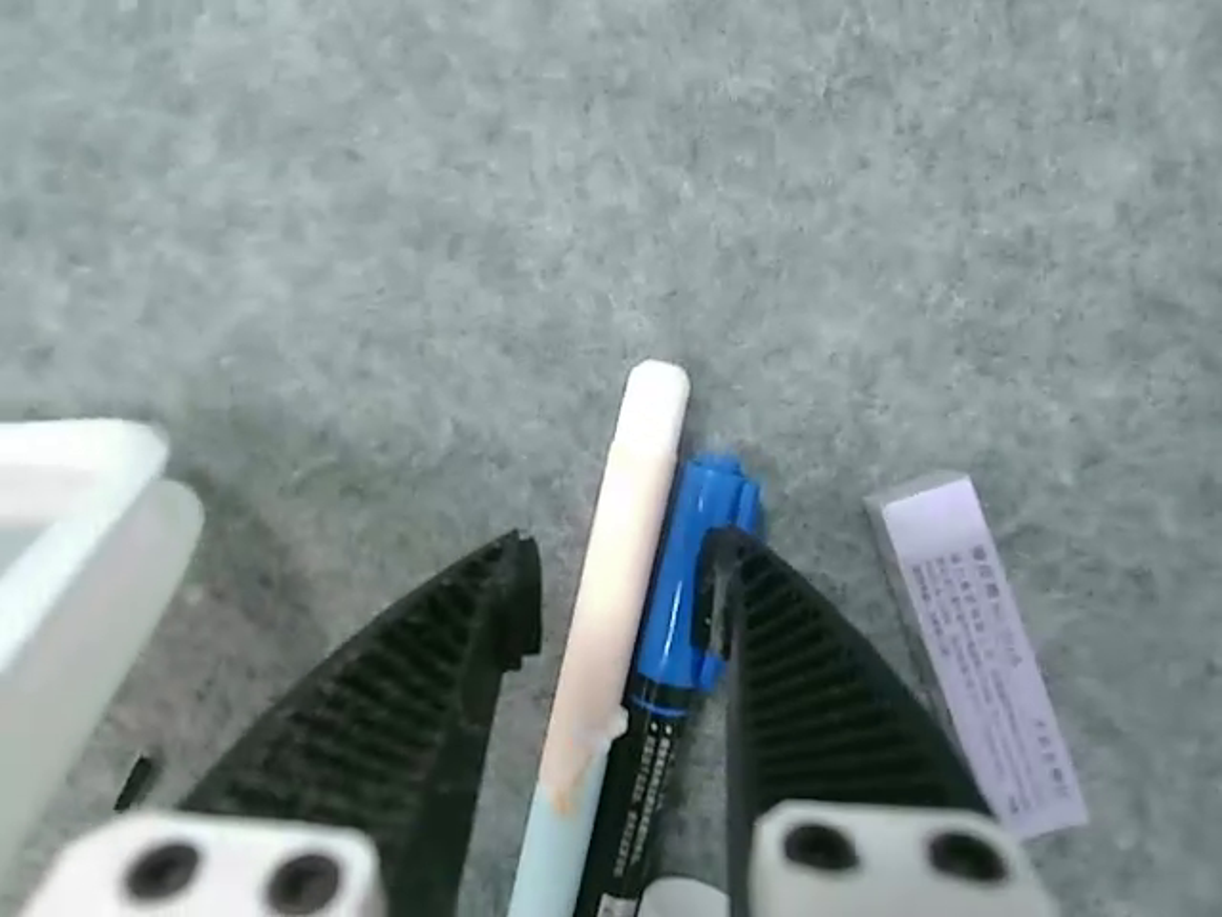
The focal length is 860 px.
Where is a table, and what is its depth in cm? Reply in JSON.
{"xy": [917, 190], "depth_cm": 15.0}
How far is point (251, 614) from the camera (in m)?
0.166
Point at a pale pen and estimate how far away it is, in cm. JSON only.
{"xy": [615, 495], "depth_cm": 14.8}
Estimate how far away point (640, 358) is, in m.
0.156
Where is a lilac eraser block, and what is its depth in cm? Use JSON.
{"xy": [969, 648], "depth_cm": 14.1}
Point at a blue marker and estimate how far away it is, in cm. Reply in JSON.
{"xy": [688, 572], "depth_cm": 14.6}
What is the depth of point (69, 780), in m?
0.173
